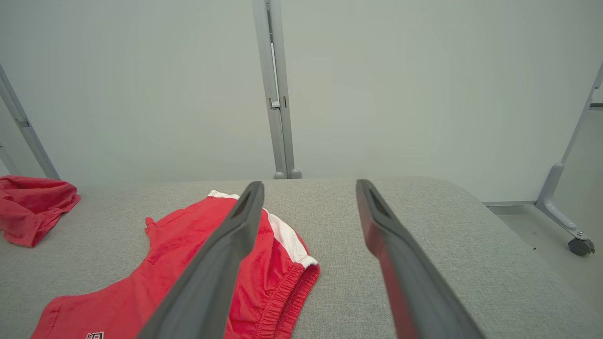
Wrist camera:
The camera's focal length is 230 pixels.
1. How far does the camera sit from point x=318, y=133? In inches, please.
29.8 in
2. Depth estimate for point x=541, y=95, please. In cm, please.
64.7 cm
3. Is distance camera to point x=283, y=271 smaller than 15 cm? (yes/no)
No
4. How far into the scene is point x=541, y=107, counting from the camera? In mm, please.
660 mm
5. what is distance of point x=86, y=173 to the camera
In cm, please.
86.7 cm
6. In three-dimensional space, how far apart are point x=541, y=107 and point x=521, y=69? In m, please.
0.136 m
